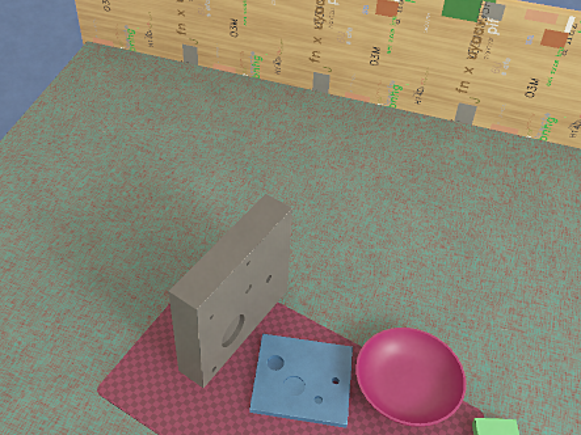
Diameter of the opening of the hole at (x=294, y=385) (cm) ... 2.9
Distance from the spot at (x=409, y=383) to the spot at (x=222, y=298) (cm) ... 29.1
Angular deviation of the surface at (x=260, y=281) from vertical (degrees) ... 0
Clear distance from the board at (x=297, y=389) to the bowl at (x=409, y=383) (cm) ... 1.6
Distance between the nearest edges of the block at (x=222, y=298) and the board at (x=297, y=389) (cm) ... 1.7
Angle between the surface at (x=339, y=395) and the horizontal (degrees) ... 0
